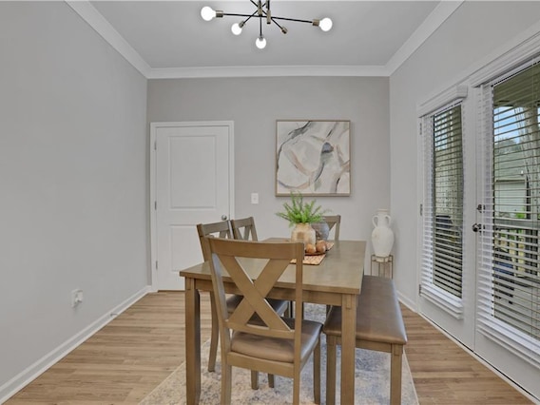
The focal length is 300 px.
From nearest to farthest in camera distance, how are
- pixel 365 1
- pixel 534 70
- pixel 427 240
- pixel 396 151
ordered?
1. pixel 534 70
2. pixel 365 1
3. pixel 427 240
4. pixel 396 151

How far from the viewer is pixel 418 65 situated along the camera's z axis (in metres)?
2.86

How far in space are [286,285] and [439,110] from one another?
2.19 metres

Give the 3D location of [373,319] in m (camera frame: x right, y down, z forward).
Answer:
(0.52, 0.60, 1.52)

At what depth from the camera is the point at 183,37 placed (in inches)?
112

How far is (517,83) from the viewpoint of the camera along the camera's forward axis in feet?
5.84

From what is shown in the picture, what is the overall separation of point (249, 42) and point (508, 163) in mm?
2406

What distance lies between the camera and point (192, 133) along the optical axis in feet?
11.7

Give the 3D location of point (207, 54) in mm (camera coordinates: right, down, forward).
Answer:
(-673, -1594, 3184)

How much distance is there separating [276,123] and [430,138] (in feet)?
5.39

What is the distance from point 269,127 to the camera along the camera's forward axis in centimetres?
355

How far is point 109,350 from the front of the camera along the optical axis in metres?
2.18

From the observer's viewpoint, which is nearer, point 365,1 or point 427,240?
point 365,1

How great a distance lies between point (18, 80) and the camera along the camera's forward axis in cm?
175

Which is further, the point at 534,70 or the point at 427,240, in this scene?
the point at 427,240

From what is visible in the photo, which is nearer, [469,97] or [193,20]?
[469,97]

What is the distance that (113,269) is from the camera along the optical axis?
2808 millimetres

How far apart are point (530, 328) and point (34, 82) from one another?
331 cm

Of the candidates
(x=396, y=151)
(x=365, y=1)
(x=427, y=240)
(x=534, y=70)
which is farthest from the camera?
(x=396, y=151)

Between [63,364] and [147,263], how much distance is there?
1588 mm

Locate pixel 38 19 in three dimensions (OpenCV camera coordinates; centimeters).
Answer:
(-151, -119, 191)

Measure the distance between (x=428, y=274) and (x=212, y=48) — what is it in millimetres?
3057

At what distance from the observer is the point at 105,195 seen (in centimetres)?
267
